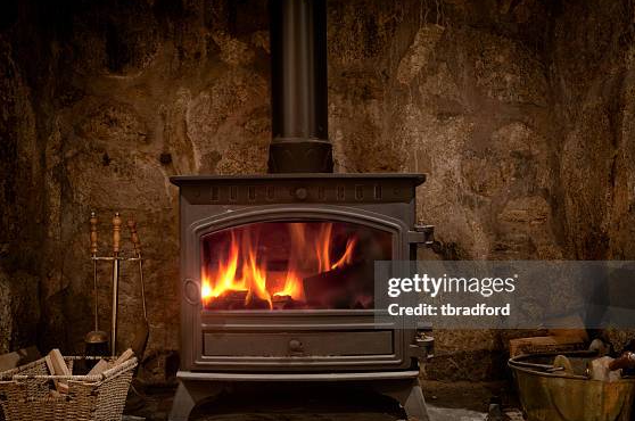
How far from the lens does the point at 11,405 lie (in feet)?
7.64

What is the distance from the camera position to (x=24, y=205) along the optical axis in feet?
9.76

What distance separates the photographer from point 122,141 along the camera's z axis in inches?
127

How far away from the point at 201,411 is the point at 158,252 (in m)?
0.79

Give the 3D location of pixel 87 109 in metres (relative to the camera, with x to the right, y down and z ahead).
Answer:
(-0.98, -0.43, 3.22)

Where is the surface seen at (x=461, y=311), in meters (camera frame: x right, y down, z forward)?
(0.61, 0.43, 3.20)

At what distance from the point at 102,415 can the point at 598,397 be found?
4.98 ft

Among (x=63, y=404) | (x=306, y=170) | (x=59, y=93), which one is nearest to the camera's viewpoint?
(x=63, y=404)

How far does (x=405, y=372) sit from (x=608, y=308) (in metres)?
0.89

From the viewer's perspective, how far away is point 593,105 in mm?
2975

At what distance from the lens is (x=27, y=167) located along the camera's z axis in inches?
119

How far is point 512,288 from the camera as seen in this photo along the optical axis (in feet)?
10.5

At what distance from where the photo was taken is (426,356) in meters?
2.58

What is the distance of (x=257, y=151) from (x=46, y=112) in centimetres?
90

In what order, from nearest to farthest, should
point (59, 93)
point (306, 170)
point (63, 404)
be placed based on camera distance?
point (63, 404) → point (306, 170) → point (59, 93)

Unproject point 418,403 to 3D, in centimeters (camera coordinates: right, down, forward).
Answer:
(34, 65, 256)

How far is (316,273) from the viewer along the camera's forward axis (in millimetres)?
2631

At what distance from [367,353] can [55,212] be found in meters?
1.50

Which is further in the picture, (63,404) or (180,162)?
(180,162)

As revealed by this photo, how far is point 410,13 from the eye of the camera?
128 inches

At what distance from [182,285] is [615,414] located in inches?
56.0

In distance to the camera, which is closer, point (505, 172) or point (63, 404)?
point (63, 404)
